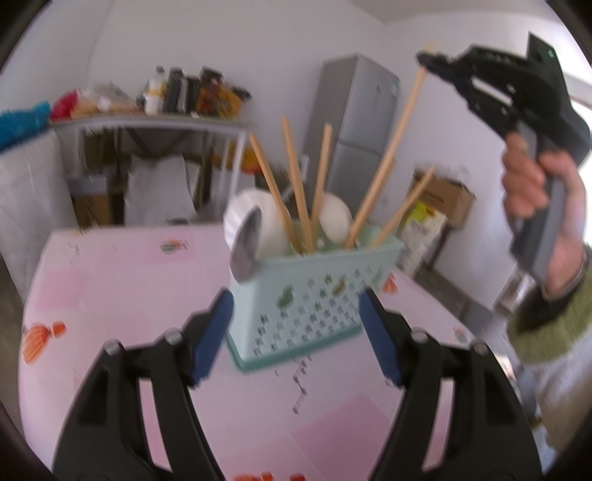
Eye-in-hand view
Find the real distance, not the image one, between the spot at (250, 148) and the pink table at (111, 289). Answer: 2.085m
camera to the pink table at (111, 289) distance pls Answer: 0.231m
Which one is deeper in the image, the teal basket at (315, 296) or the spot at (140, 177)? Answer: the spot at (140, 177)
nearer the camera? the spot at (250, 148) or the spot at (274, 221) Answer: the spot at (274, 221)
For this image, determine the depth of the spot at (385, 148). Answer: 2.123m
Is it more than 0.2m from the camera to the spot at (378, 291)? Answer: yes
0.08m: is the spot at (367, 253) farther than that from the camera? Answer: yes
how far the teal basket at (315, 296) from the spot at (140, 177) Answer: 1.361m
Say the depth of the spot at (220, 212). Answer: 1.441m
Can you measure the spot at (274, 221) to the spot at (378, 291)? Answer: 0.158m
